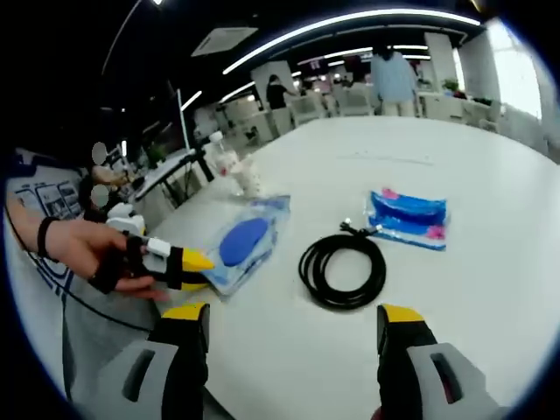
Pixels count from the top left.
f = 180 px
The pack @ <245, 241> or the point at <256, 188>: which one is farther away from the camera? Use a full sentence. Of the pack @ <245, 241> and the point at <256, 188>, the one sitting further away is the point at <256, 188>.
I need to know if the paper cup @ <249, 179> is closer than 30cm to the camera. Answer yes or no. No
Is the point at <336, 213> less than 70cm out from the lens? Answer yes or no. Yes
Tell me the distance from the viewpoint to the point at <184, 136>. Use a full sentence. The z-distance from the camera to the point at <184, 136> is 51.3cm.
